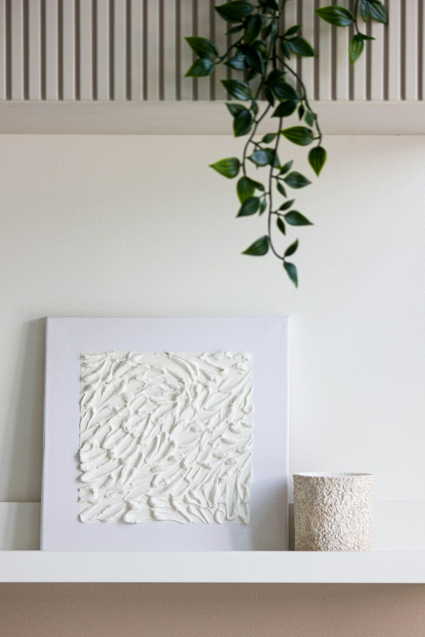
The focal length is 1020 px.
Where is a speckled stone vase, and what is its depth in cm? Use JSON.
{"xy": [334, 511], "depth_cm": 119.1}
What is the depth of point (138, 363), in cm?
129.3
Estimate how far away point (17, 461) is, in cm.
130.8
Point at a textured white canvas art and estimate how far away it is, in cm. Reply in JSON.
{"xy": [165, 437], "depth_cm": 128.1}
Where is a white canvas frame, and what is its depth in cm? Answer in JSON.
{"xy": [165, 340], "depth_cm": 129.8}
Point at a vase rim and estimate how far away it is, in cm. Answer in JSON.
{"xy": [332, 474], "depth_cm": 127.2}
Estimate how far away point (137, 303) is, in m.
1.324
